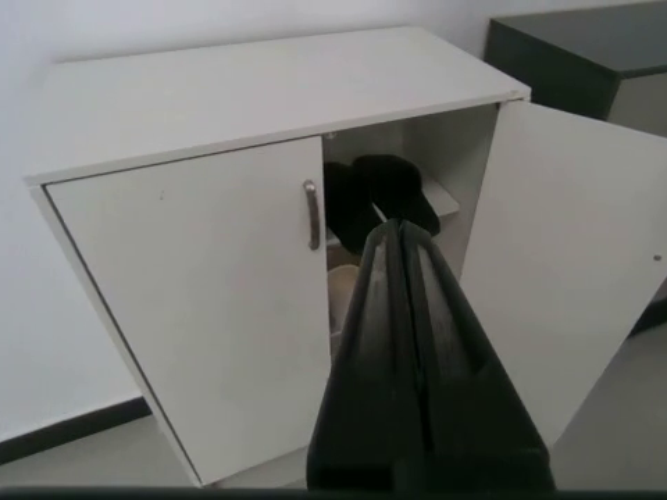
I want to know how far the spot at (x=28, y=34) is from the spot at (x=14, y=322). Give it in inches. A rough figure will do.
18 inches
What's the straight distance from the spot at (x=503, y=286) over to the spot at (x=605, y=140) (inches)? A rough figure will do.
10 inches
is the spot at (x=14, y=322) further away than 50 inches from cam
no
In three-dimensional space, how far apart are the spot at (x=54, y=32) and the spot at (x=635, y=264) (inches)? A rough figure will do.
29 inches
Can you tell how far the spot at (x=635, y=264) is from the camera (inches)? A rough figure will do.
20 inches
camera to the spot at (x=392, y=71) distance pls
Give it in inches. A rough figure will do.
20 inches
Determine whether the spot at (x=503, y=286) or the spot at (x=605, y=140) is closer to the camera.
the spot at (x=605, y=140)
